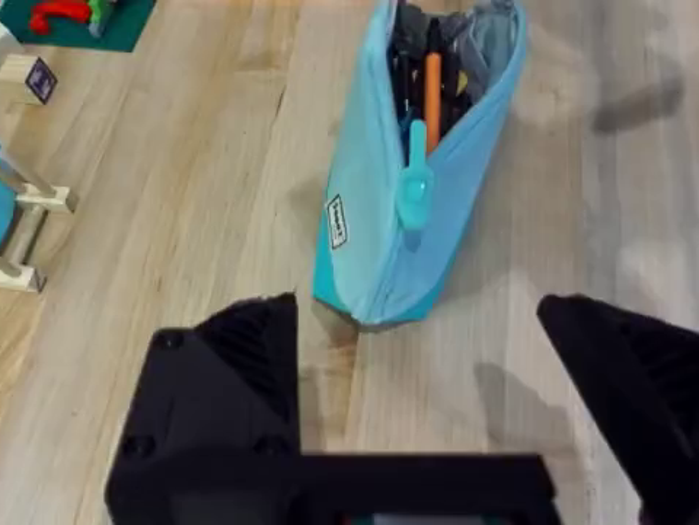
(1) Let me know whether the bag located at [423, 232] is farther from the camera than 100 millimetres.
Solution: Yes
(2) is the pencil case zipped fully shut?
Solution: no, it's open
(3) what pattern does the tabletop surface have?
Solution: light wood grain
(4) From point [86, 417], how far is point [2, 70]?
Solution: 306 millimetres
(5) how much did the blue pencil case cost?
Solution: Can't tell its price from the photo.
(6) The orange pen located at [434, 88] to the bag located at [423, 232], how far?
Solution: 118 millimetres
